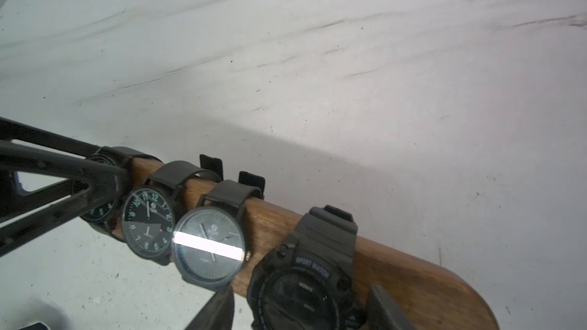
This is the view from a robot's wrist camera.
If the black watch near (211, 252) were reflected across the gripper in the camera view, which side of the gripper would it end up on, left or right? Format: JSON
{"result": "right"}
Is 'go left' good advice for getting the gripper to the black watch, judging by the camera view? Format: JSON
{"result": "yes"}
